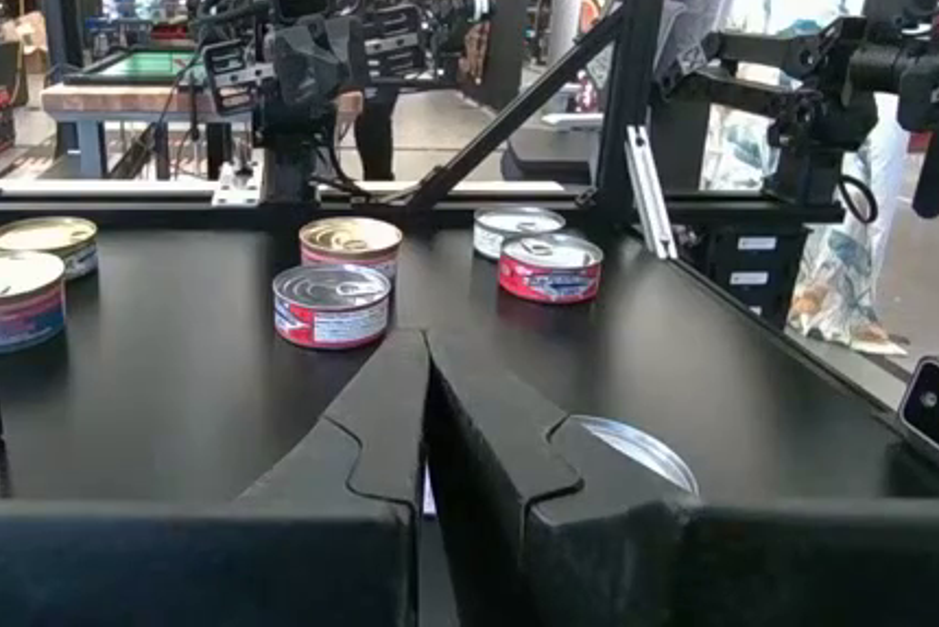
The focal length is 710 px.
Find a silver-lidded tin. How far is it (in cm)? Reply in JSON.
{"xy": [62, 237], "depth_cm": 60.7}
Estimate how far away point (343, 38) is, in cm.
54.2
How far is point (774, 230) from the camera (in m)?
0.77
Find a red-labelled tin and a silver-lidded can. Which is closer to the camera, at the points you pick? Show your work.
Red-labelled tin: pixel (551, 263), depth ≈ 60.3 cm
Silver-lidded can: pixel (328, 296), depth ≈ 53.2 cm
Compare the depths: 53.2 < 60.3
Closer: silver-lidded can
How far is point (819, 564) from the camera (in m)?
0.03
